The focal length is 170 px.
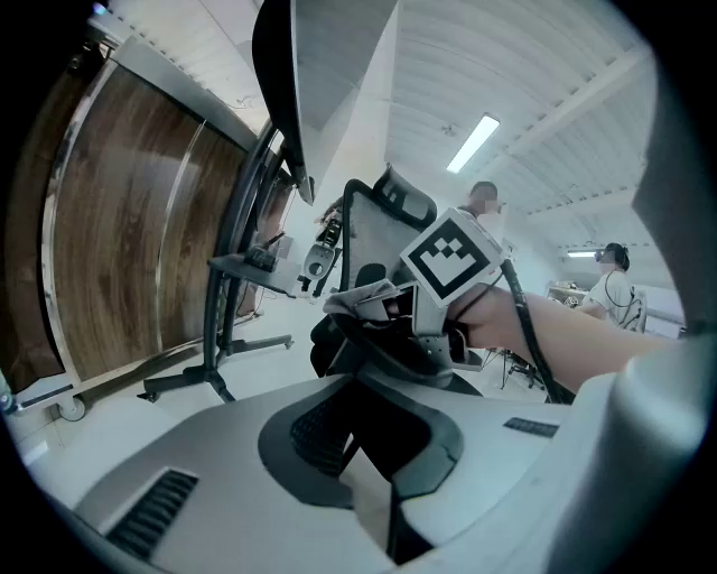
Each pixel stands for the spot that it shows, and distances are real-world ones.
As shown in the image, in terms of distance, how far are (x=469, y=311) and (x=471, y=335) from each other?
0.103 ft

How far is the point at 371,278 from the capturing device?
63.4 centimetres

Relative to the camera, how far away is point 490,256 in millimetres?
105

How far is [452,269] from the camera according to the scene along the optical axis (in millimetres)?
124

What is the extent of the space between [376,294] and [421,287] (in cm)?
9.7

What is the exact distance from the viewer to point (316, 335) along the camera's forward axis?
1.792 feet

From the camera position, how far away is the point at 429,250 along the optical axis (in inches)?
5.30

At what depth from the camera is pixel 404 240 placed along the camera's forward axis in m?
0.742

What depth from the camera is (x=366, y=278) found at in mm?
621

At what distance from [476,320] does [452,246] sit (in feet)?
0.231

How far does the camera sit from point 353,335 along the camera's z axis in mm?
227

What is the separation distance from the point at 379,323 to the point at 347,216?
46.7 centimetres

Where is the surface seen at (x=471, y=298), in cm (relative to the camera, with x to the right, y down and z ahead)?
(9.6, 1.3, 13.0)

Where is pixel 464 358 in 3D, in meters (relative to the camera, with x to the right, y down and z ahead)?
(0.107, 0.076, 0.150)

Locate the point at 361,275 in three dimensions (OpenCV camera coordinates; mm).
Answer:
(6, -32, 610)

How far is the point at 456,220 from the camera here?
12.0cm
